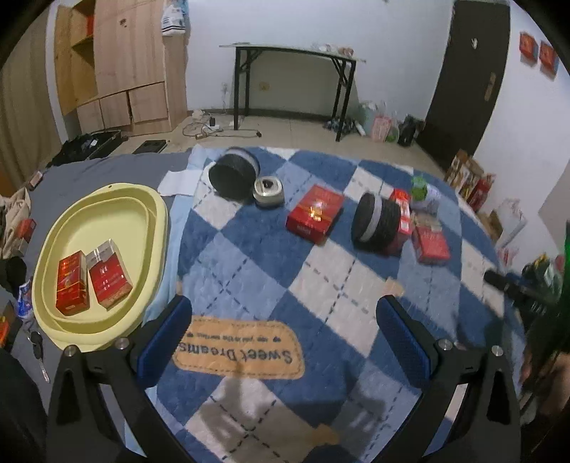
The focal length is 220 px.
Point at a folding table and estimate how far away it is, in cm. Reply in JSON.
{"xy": [295, 51], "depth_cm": 115.8}
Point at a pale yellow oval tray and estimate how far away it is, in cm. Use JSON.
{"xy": [157, 221], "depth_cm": 26.3}
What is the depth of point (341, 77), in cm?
146.4
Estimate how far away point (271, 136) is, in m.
1.57
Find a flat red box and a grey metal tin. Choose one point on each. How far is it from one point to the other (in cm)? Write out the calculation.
Flat red box: at (315, 214), depth ≈ 29.8 cm
Grey metal tin: at (269, 192), depth ≈ 31.4 cm
Gap in the image plane ≈ 7.2 cm
Depth gap = 31.4 - 29.8 = 1.6 cm
Distance = √(gap in the image plane² + depth gap²) = √(7.2² + 1.6²) = 7.4 cm
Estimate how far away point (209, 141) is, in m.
1.44
